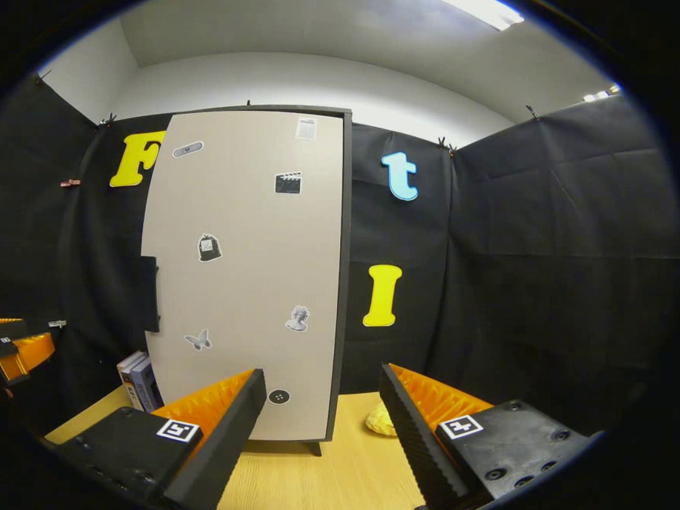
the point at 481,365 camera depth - 783 mm
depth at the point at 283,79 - 923 mm
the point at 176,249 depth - 241 mm
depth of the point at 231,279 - 264 mm
